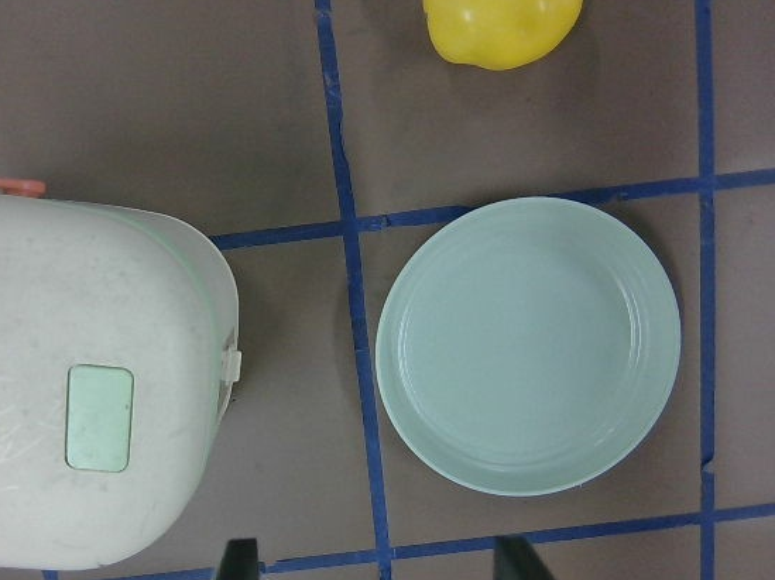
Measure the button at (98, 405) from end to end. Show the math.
Physical size: about 4.4 cm
Opposite edges: (95, 469), (101, 366)
Apparent size = sqrt((101 - 95)^2 + (469 - 366)^2) = 103 px
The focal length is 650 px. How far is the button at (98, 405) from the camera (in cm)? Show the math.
Depth = focal length * physical size / apparent size = 650 * 4.4 / 103 = 27.8 cm
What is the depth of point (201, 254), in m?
0.347
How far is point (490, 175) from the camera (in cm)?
43.1
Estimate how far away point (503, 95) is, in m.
0.421
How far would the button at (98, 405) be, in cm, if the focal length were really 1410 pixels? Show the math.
Depth = focal length * physical size / apparent size = 1410 * 4.4 / 103 = 60.2 cm
